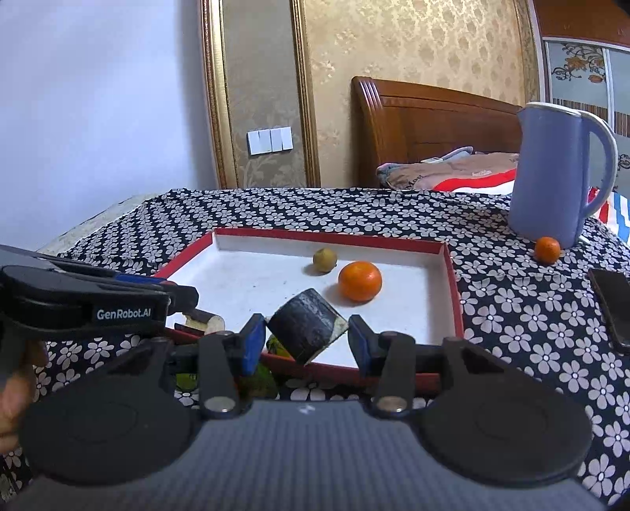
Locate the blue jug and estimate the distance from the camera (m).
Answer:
(551, 173), 0.335 m

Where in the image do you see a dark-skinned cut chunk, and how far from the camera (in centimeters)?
(307,331), 12.7 centimeters

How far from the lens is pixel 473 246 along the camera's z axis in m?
0.385

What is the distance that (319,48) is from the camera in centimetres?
104.4

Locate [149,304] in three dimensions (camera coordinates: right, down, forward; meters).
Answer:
(-0.075, 0.026, 0.125)

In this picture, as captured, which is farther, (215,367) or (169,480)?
(215,367)

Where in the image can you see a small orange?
(547, 250)

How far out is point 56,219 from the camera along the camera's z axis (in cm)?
76.0

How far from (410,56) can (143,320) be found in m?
1.665

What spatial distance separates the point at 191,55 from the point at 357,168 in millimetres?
895

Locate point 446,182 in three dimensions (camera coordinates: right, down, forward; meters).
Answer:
(0.526, -0.252, 0.993)

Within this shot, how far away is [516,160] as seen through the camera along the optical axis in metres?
1.362

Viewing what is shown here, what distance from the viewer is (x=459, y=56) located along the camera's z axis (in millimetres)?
1365

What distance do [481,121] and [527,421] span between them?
1995 mm

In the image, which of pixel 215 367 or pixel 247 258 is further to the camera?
pixel 247 258

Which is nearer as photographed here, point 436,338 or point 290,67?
point 436,338

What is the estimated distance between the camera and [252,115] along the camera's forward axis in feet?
3.311

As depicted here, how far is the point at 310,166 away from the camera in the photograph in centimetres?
118.2

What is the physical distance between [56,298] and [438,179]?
1138 millimetres

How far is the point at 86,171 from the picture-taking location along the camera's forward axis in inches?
31.78
